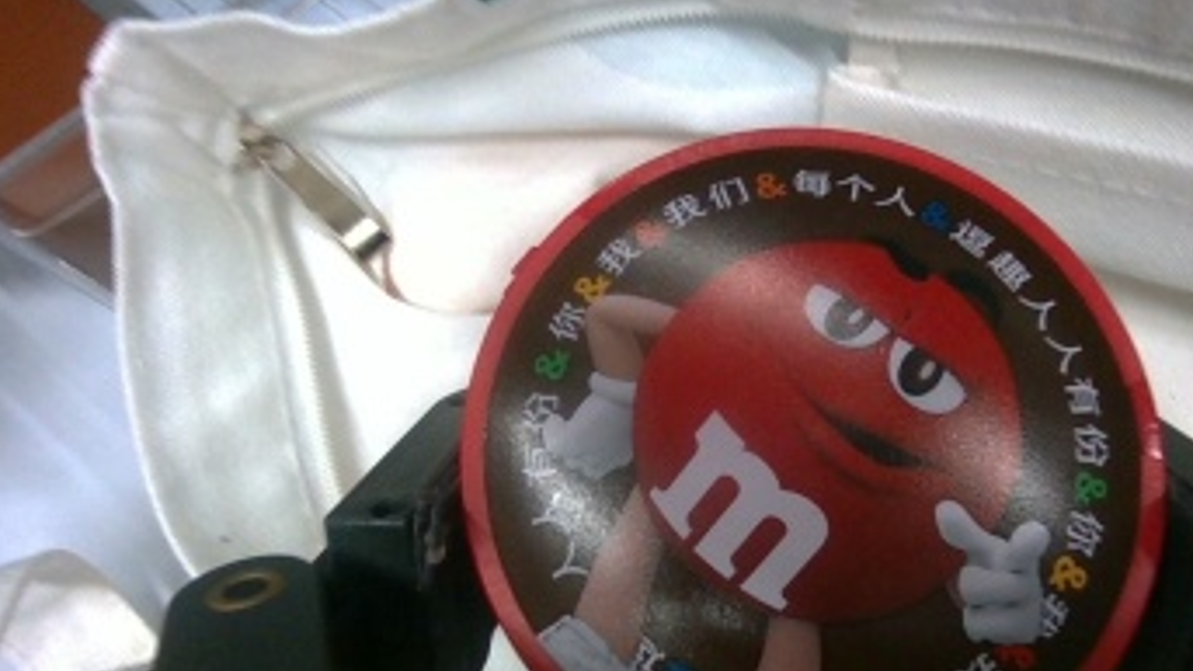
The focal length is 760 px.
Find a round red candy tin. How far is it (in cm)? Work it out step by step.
Location: (812, 464)
Edges: (464, 469), (1159, 469)
Span in the image = 1159 - 464 = 695 px
Real span ~ 6.7 cm
Depth = focal length * real span / span in the image = 760 * 6.7 / 695 = 7.3 cm
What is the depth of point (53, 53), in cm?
17.2
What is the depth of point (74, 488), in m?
0.20
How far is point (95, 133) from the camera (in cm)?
13.1
